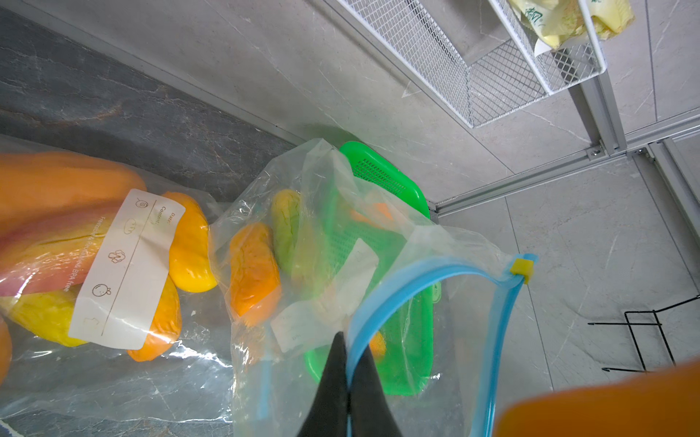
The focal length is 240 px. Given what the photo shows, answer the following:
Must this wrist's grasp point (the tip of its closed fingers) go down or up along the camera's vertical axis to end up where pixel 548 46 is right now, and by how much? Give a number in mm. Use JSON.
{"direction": "up", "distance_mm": 205}

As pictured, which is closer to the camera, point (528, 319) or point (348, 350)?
point (348, 350)

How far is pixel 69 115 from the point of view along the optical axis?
0.954 feet

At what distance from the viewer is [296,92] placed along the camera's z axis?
42.6 centimetres

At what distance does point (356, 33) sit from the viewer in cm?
34.0

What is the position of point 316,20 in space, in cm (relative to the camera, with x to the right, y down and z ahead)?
(-4.5, -23.5, 32.5)

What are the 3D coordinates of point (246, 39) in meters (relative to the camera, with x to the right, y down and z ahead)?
(-0.146, -0.226, 0.347)

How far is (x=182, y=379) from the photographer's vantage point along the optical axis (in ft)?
0.93

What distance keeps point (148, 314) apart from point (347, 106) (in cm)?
39.5

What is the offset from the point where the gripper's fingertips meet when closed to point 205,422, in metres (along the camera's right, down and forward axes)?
(-0.170, 0.185, 0.192)

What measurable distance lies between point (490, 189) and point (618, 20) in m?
0.56

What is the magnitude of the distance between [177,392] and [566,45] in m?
0.54

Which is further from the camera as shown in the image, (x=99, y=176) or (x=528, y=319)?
(x=528, y=319)

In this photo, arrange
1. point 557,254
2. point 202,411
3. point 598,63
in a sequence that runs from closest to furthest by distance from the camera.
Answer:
point 598,63 < point 202,411 < point 557,254

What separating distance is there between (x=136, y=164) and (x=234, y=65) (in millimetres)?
194

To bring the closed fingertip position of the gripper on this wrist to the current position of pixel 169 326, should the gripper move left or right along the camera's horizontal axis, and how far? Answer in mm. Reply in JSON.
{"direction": "left", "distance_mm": 181}

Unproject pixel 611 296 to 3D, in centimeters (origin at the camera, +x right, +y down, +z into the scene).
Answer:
(54.8, 17.3, 51.1)

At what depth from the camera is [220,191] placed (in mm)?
373

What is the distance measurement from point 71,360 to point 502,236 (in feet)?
2.79

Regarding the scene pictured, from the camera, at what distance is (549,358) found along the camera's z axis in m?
0.56

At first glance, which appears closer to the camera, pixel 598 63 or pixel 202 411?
pixel 598 63

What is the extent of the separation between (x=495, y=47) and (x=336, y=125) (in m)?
0.28

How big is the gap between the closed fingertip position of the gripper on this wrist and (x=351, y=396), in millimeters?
29

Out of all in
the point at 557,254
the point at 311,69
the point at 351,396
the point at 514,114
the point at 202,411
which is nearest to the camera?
the point at 351,396

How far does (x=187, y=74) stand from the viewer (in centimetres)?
39.4

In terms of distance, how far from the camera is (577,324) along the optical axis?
0.54 metres

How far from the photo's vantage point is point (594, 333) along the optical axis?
0.52 metres
